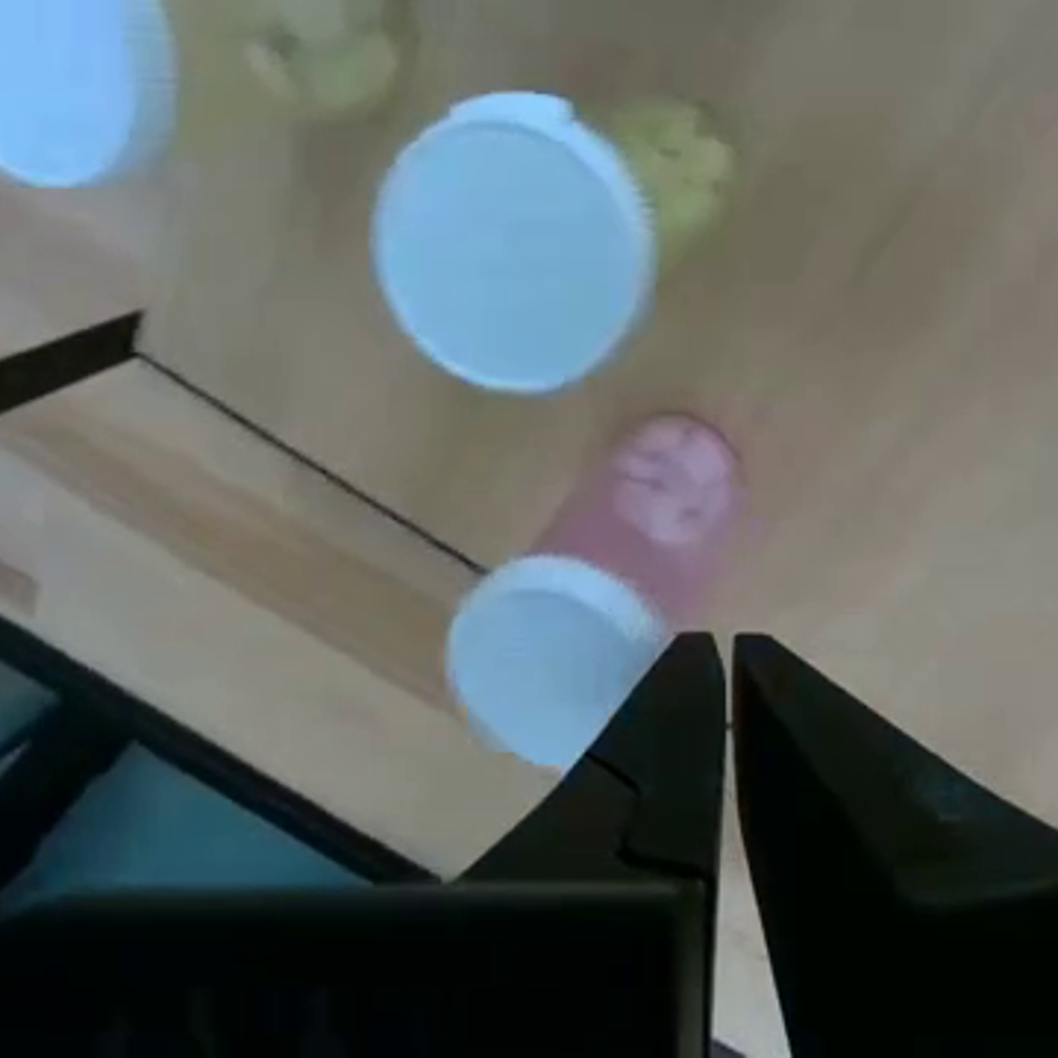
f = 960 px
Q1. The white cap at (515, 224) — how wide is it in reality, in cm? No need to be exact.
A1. About 3 cm.

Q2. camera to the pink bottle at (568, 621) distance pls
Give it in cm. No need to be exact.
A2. 11 cm or so.

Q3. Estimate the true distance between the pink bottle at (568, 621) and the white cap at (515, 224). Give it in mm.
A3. Straight line: 42 mm.

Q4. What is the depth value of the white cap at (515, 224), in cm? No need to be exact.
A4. About 9 cm from the camera.

